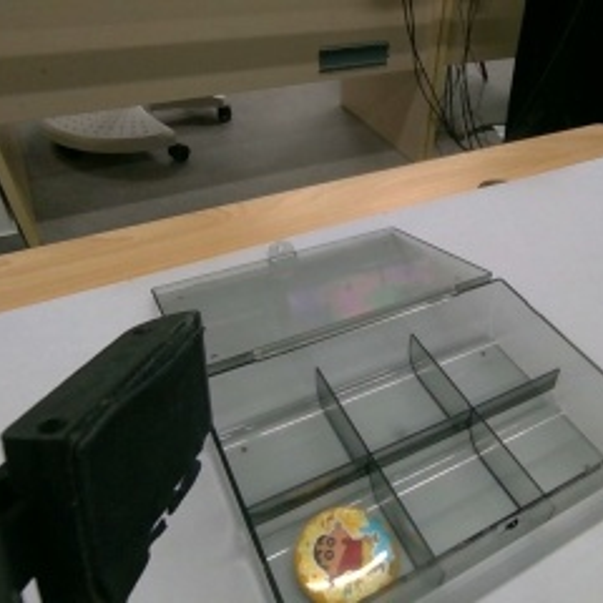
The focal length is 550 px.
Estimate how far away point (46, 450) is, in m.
0.058
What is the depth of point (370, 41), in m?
1.515
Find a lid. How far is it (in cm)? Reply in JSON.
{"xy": [280, 302], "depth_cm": 35.7}
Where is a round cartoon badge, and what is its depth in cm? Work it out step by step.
Location: (345, 548)
Opposite edges: (295, 564), (393, 544)
Size in pixels = sqrt((393 - 295)**2 + (564 - 544)**2) = 100 px
Actual size ~ 4.3 cm
Distance from the camera = focal length * actual size / size in pixels = 550 * 4.3 / 100 = 23.6 cm
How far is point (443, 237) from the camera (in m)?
0.433
